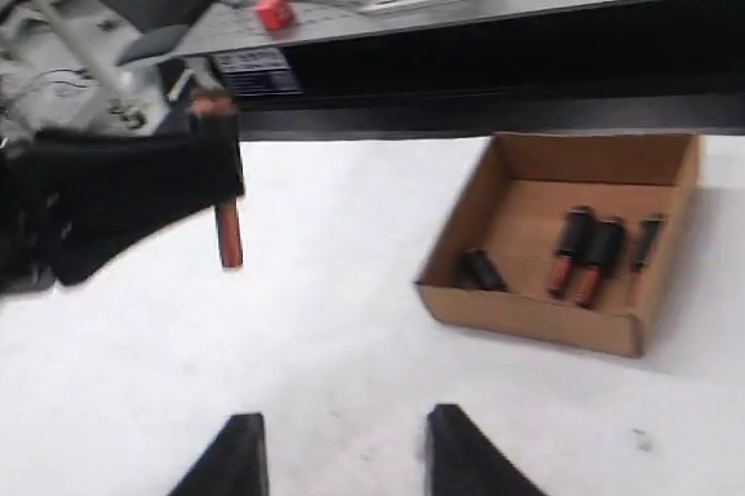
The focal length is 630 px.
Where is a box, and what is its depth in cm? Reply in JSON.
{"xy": [528, 320], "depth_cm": 46.2}
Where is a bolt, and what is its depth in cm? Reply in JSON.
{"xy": [226, 234], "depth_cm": 26.6}
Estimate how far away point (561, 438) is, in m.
0.426
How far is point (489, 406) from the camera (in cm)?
46.7
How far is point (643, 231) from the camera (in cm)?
47.7
